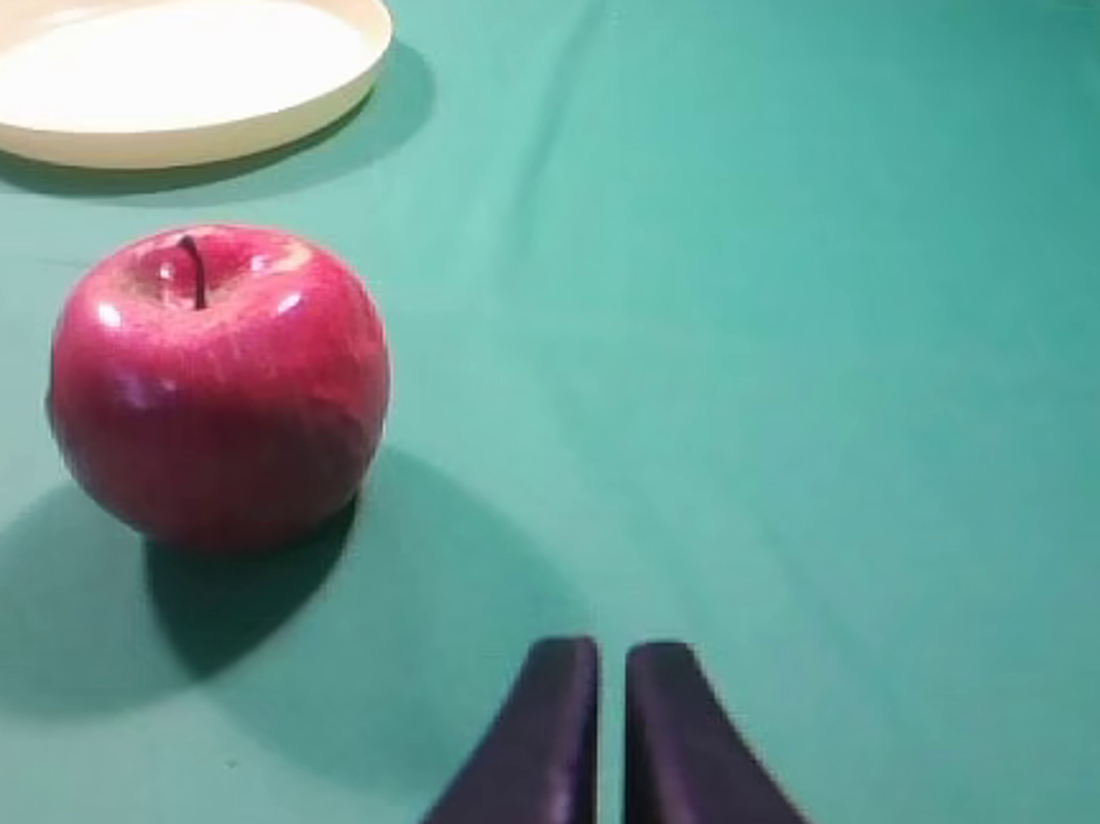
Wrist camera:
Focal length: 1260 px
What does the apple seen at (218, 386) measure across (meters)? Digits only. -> 0.08
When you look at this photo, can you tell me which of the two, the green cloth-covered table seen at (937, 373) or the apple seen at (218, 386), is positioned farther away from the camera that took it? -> green cloth-covered table
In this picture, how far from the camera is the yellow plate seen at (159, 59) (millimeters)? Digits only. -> 540
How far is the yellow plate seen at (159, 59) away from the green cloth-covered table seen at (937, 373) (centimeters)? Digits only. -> 36
